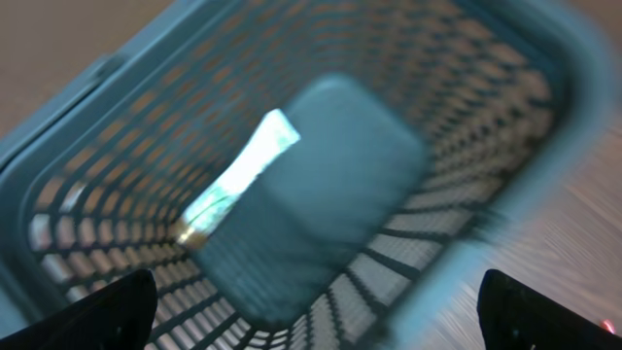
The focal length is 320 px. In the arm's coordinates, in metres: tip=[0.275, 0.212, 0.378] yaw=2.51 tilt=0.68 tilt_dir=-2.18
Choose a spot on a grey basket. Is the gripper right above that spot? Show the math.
Grey basket: pixel (457, 88)
Spot straight below the gripper: (316, 256)
Gap right in the image ≈ 0.155 m
Gap up in the image ≈ 0.183 m
Image right, in the arm's axes = (cos(yaw), sin(yaw)) = (cos(2.51), sin(2.51)) = (-0.807, 0.590)
Image up, in the arm's axes = (-sin(yaw), cos(yaw)) = (-0.590, -0.807)
Move = gap right × image right + gap up × image up = 0.155 × (-0.807, 0.590) + 0.183 × (-0.590, -0.807) = (-0.233, -0.056) m
New position = tip + move = (0.275, 0.212) + (-0.233, -0.056) = (0.042, 0.156) m
Length of the move = √((-0.233)² + (-0.056)²) = 0.240 m
Lined up (within 0.02 m)? 0.240 ≥ 0.02, so no
